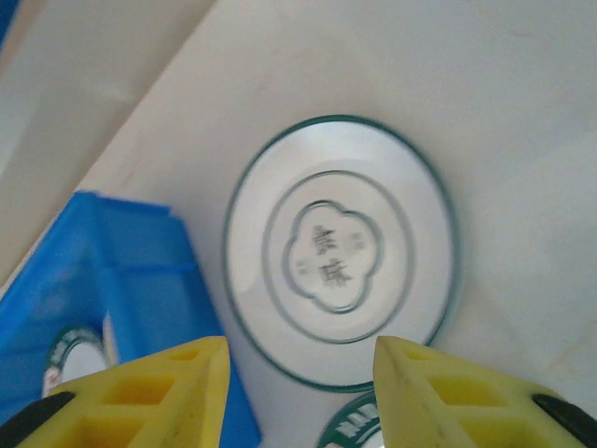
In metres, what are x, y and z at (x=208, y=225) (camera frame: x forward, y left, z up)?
(0.337, 0.081, -0.001)

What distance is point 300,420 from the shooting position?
0.870 ft

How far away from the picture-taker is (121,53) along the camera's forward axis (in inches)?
14.69

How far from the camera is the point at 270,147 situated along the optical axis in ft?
0.89

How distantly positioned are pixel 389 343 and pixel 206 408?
0.04 metres

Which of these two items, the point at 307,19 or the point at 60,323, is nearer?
the point at 307,19

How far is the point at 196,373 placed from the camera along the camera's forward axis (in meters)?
0.07

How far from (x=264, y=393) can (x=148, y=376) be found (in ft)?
0.78

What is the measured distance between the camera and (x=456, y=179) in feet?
0.69

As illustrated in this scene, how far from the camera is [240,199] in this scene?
288mm

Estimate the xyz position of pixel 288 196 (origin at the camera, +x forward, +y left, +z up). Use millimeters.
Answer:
(276, 6, 21)

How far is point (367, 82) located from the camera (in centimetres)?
24.8

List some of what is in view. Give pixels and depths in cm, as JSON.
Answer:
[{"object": "bin", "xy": [121, 300], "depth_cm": 24.4}]

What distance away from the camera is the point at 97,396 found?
0.06 m

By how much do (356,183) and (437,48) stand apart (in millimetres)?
95

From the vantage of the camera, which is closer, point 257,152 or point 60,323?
point 257,152

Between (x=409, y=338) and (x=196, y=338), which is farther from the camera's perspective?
(x=196, y=338)

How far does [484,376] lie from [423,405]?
18 millimetres
